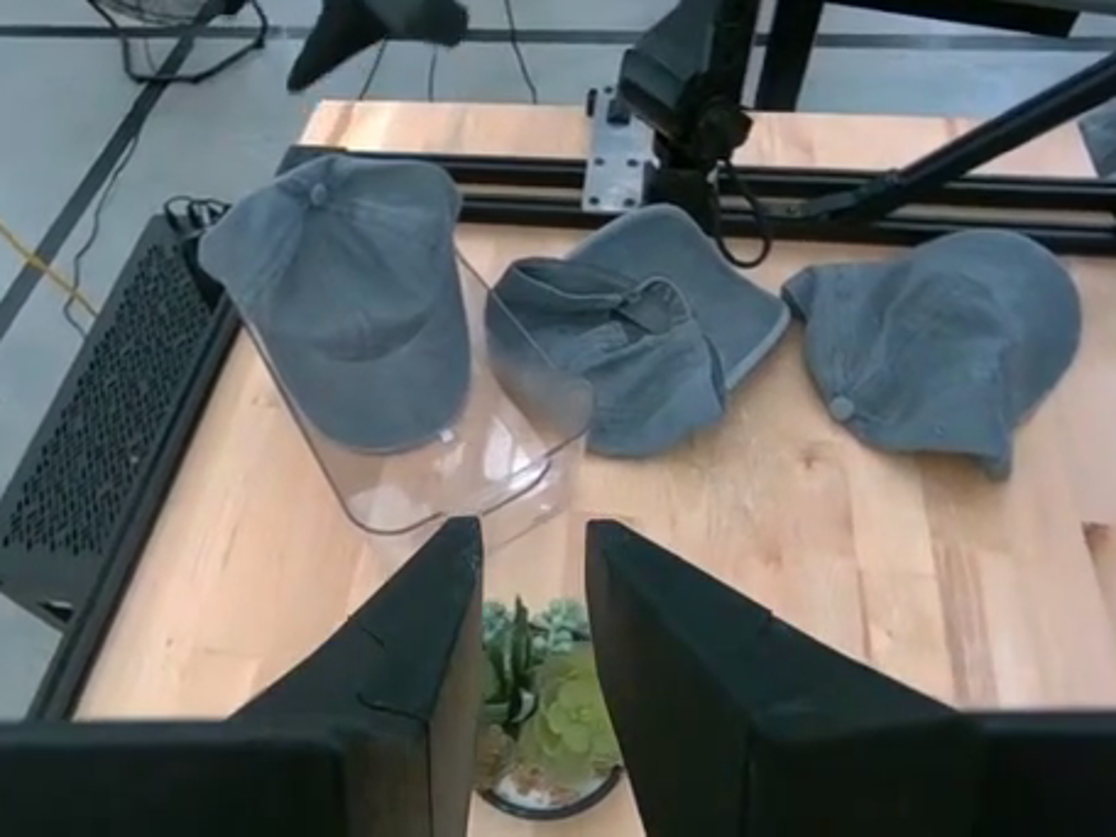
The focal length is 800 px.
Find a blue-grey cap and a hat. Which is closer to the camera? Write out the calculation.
Blue-grey cap: at (642, 312), depth ≈ 62.9 cm
Hat: at (945, 324), depth ≈ 56.4 cm
Comparison: 56.4 < 62.9
Answer: hat
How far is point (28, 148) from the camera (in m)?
2.498
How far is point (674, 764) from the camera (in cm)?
7.3
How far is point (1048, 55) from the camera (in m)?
2.210
